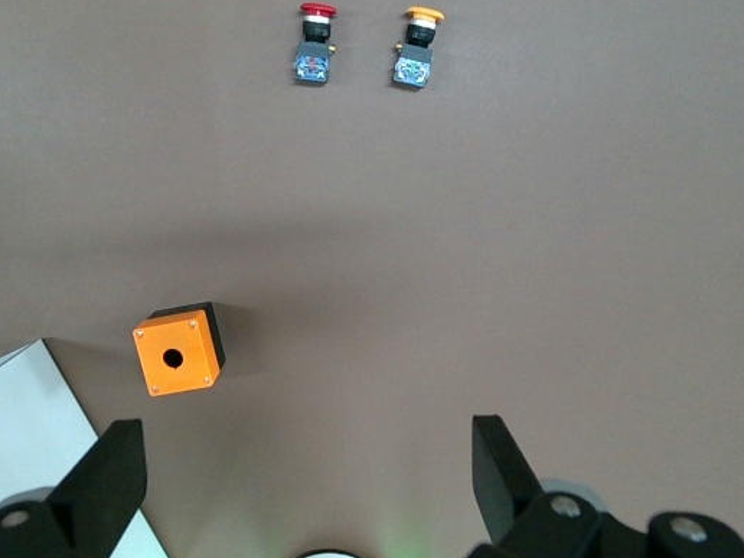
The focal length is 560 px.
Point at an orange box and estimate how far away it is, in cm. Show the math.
Location: (179, 348)
Opposite edges: (170, 309), (189, 389)
Span in pixels = √((189 − 170)² + (389 − 309)²) = 82 px
Actual span ≈ 9.0 cm
Depth = focal length × actual span / span in pixels = 560 × 9.0 / 82 = 61.5 cm
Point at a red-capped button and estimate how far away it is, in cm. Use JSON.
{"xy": [315, 9], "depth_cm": 56.5}
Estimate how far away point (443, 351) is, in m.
0.654
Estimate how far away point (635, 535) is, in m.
0.104
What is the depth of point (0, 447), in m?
0.526
